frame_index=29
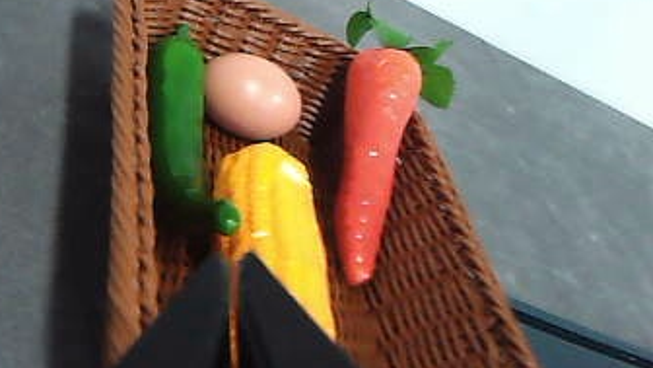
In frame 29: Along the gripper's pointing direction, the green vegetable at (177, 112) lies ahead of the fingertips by 0.28 meters.
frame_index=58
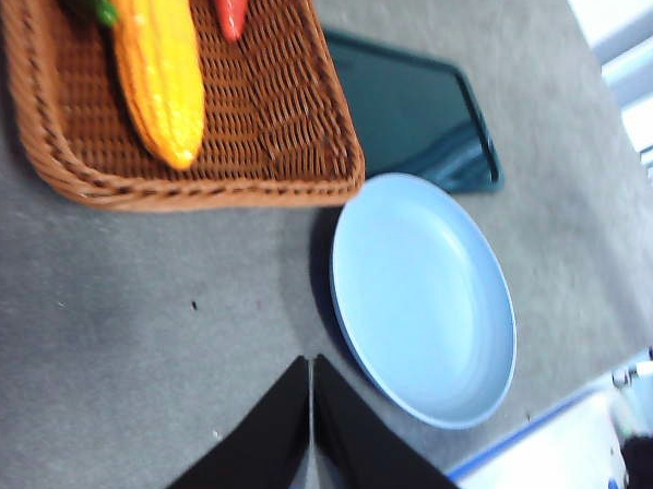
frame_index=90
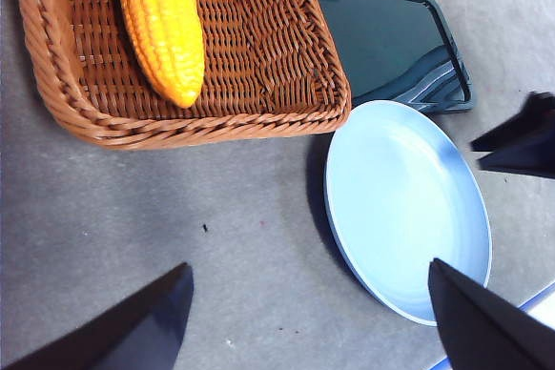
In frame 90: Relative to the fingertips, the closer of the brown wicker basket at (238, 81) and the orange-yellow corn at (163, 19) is the orange-yellow corn.
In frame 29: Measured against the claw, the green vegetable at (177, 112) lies left.
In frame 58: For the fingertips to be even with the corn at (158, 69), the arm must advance 0.18 meters.
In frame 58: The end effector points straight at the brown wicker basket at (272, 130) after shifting 0.03 meters to the left and 0.03 meters up.
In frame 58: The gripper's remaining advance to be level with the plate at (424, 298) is 0.27 meters.
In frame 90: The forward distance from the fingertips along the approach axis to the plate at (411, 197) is 0.28 meters.
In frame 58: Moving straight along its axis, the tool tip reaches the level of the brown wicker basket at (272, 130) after 0.25 meters.
